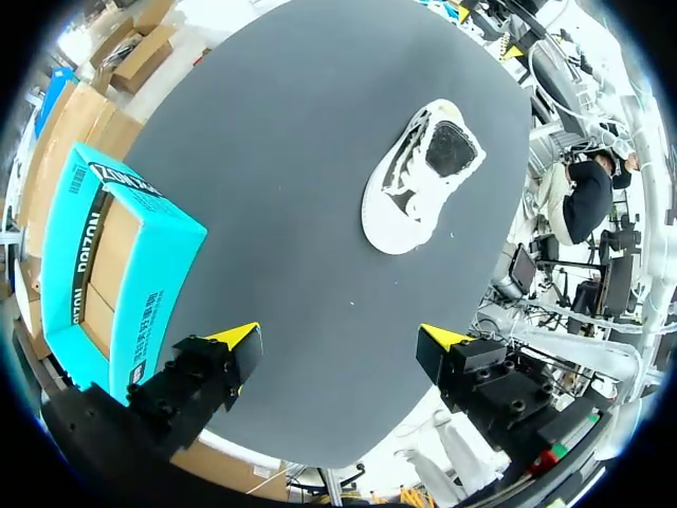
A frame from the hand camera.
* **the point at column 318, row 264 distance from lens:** 0.30 m.
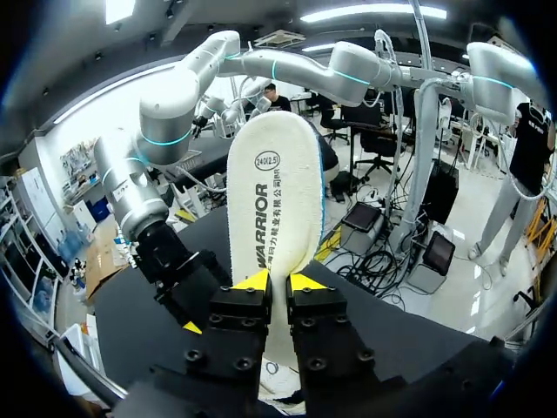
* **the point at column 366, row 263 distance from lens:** 1.08 m.
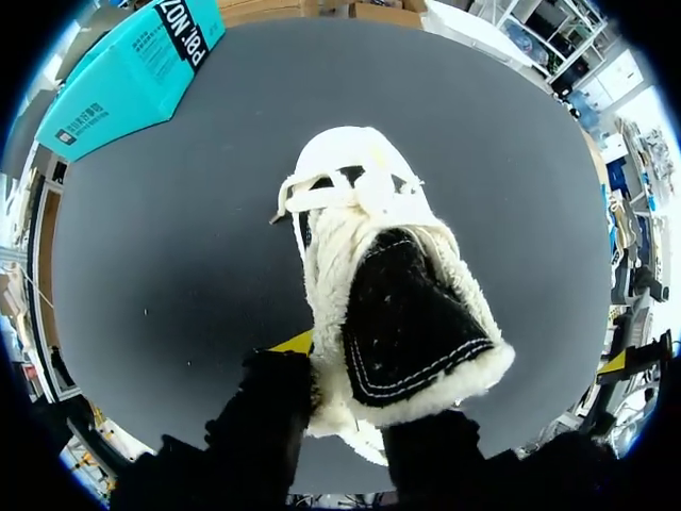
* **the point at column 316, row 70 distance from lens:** 0.20 m.
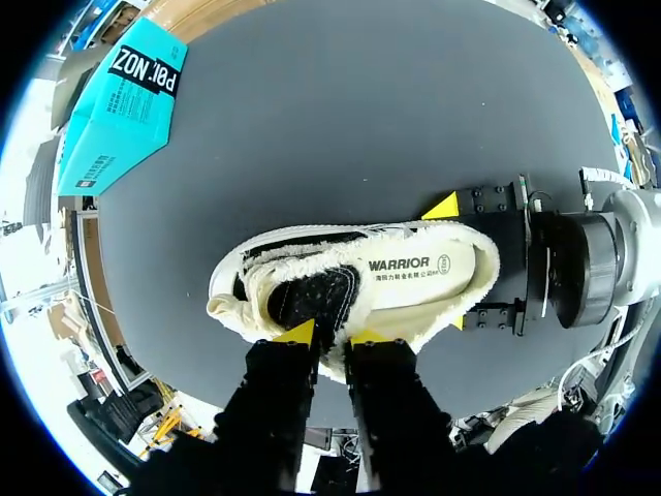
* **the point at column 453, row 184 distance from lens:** 0.18 m.
